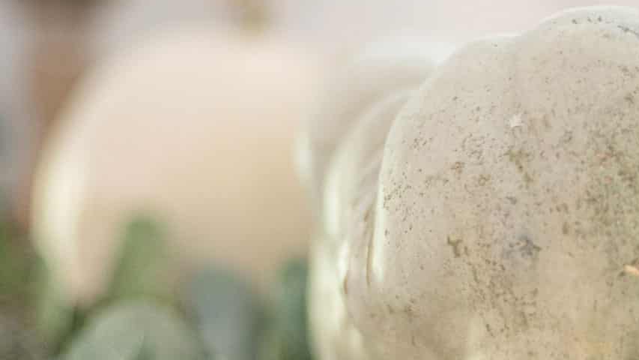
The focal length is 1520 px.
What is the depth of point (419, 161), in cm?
50.4
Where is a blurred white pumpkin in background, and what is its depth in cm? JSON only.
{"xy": [180, 157], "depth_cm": 94.4}
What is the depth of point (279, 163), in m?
0.946
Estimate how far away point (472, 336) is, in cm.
49.9
